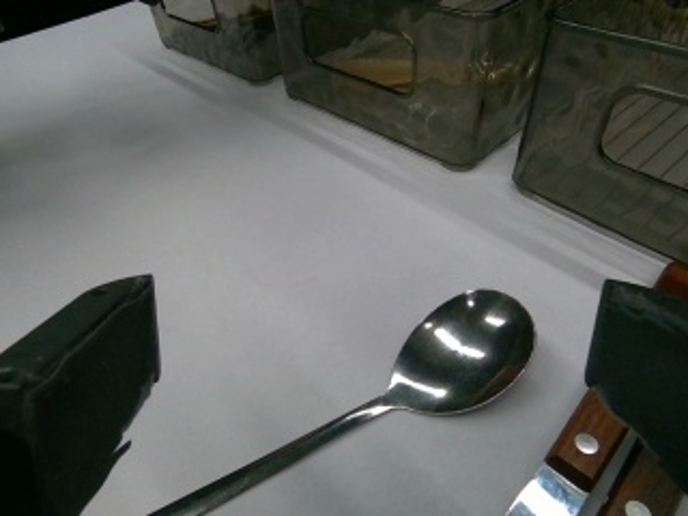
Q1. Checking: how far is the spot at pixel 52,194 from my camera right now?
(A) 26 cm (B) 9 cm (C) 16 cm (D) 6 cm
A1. (A) 26 cm

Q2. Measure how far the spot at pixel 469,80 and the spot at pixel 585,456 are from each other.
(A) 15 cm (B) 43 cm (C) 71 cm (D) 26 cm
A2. (A) 15 cm

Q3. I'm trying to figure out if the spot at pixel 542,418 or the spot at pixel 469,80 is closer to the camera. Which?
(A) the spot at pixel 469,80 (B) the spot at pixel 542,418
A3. (B) the spot at pixel 542,418

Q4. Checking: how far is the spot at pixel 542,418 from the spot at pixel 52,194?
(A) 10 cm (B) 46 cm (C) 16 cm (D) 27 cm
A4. (D) 27 cm

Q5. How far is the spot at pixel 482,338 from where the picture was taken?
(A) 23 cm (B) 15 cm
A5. (B) 15 cm

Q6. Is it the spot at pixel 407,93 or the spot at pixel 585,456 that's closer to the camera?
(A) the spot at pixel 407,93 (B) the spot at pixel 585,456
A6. (B) the spot at pixel 585,456

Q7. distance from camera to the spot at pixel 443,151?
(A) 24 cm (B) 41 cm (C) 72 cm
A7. (A) 24 cm

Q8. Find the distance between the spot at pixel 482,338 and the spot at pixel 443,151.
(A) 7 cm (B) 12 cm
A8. (B) 12 cm

